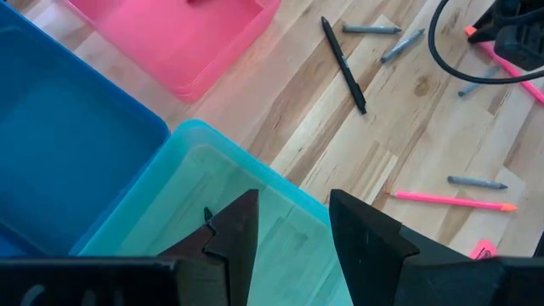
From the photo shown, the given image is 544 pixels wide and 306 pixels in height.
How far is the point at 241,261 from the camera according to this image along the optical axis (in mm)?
72

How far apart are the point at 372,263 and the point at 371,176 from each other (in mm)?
298

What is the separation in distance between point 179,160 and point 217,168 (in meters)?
0.043

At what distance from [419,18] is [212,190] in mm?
389

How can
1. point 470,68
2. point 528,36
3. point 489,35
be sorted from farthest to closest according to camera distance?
1. point 470,68
2. point 489,35
3. point 528,36

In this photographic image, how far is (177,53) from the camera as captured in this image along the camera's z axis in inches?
13.41

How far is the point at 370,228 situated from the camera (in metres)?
0.074

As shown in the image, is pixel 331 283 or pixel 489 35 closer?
pixel 331 283

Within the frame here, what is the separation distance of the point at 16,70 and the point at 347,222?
0.398m

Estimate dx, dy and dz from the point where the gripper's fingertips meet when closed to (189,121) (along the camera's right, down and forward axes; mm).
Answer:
(-91, -51, 154)

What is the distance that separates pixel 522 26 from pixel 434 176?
19.4 cm

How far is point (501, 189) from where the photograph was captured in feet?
1.246

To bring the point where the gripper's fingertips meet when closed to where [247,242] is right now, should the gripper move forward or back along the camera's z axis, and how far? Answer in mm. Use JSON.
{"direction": "back", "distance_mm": 31}

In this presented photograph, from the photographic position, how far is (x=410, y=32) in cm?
40.1

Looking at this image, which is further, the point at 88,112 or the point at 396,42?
the point at 396,42

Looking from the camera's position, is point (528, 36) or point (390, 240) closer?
point (390, 240)

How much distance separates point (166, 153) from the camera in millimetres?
266

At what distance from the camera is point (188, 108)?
33.2cm

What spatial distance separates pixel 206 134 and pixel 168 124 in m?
0.055

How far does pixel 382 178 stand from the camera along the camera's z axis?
356mm

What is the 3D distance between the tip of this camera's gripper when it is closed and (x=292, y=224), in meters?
0.227

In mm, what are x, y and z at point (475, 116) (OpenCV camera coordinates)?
(291, -57, 394)

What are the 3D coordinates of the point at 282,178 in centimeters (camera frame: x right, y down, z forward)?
(1.0, 2.7, 31.5)

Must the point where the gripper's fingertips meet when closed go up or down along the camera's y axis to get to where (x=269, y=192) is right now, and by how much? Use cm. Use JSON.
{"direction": "down", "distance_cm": 2.5}

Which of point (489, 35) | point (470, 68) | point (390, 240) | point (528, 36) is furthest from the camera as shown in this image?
point (470, 68)

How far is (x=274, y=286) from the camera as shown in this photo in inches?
12.29

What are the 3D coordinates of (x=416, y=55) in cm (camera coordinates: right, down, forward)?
(20.6, -14.4, 39.5)
